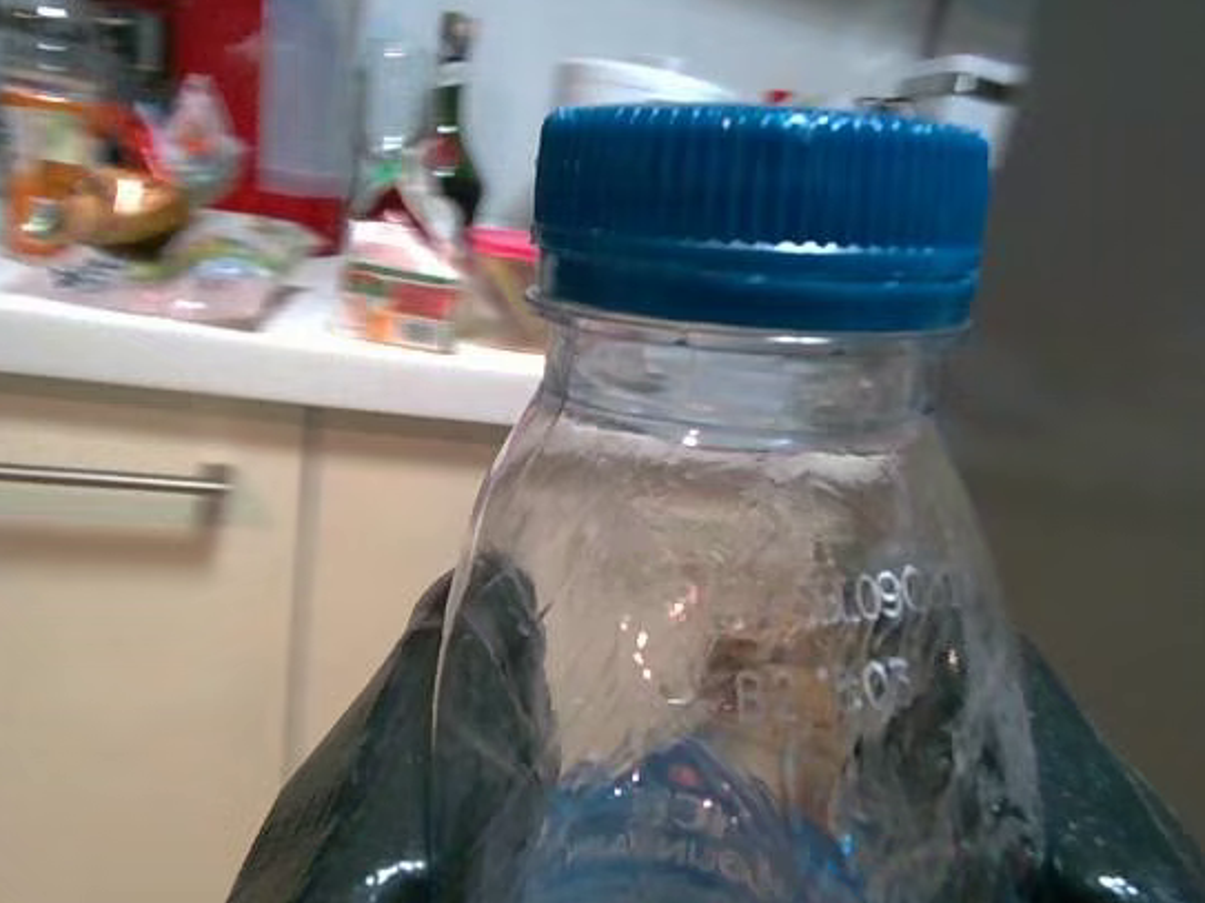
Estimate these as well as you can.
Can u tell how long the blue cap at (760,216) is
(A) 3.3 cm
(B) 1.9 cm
A
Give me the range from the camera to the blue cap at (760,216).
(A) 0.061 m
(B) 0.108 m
A
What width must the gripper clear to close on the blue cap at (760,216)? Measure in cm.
1.5 cm
